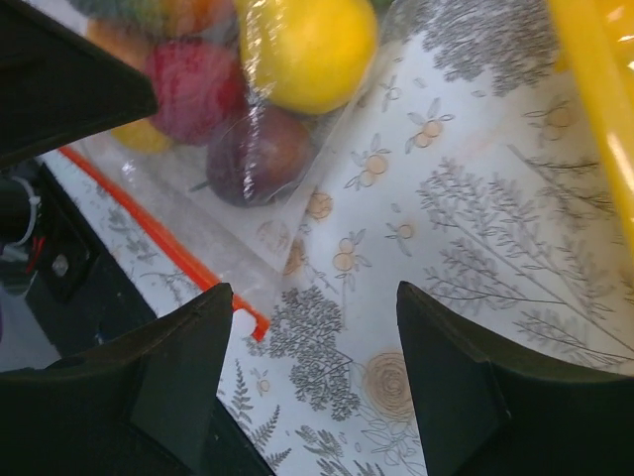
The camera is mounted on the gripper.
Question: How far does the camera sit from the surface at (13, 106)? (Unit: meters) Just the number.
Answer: 0.106

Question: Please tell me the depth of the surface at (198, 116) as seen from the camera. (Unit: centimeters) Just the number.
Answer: 22.3

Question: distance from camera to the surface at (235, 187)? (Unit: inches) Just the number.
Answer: 8.5

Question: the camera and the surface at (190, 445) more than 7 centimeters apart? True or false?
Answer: true

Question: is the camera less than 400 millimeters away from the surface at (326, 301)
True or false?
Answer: true

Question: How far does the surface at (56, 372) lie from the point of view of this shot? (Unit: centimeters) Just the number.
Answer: 6.6

